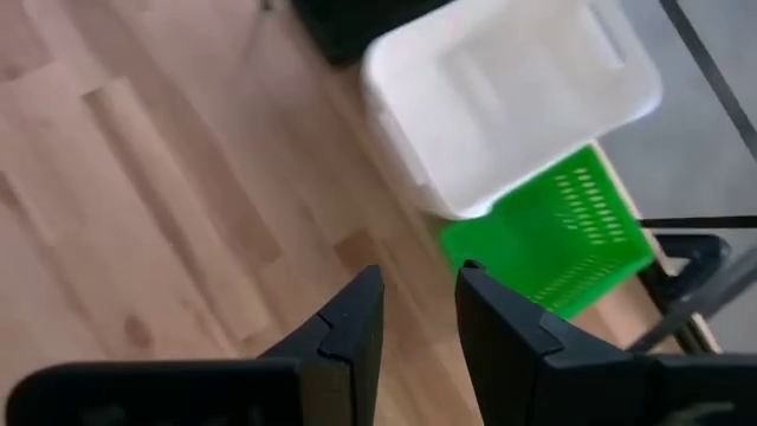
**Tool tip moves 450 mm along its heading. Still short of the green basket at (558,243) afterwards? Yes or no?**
No.

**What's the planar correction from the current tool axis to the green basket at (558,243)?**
157 mm to the right / 102 mm down.

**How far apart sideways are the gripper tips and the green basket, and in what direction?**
157 mm to the right.

